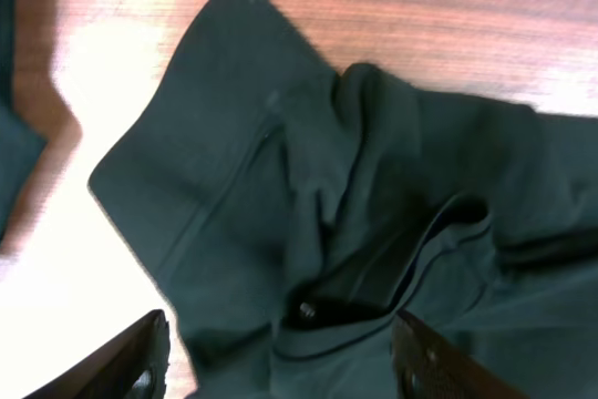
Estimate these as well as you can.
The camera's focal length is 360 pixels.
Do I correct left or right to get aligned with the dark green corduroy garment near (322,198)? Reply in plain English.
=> With respect to the fingers, the dark green corduroy garment near (322,198) is located on the right.
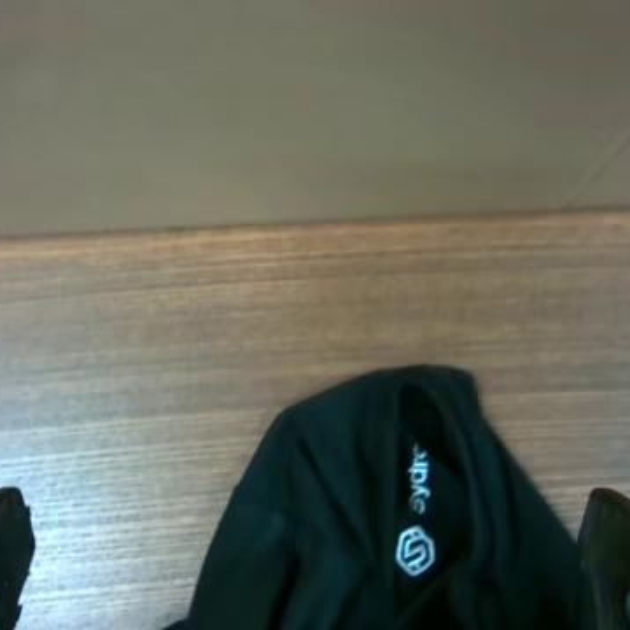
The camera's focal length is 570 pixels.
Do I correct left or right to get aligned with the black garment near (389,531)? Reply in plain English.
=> With respect to the fingers, the black garment near (389,531) is located on the right.
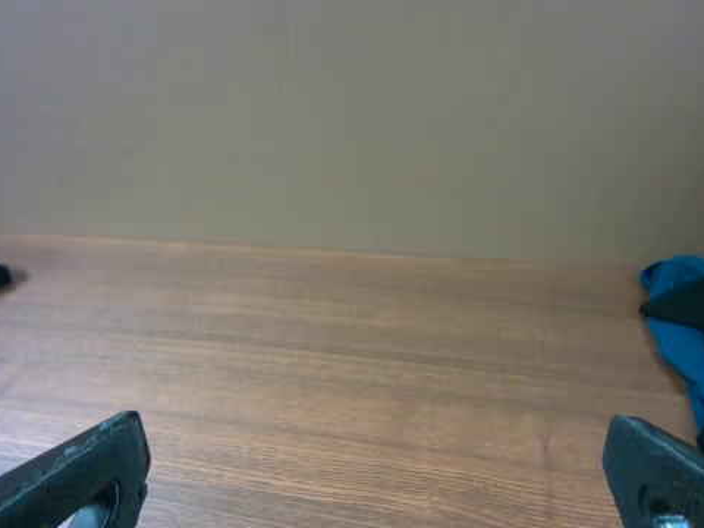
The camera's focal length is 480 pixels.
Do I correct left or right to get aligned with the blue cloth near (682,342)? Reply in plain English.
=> With respect to the fingers, the blue cloth near (682,342) is located on the right.
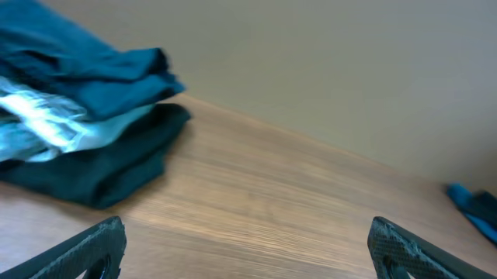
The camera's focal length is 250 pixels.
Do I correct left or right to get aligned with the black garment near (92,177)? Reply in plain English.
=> With respect to the fingers, the black garment near (92,177) is located on the left.
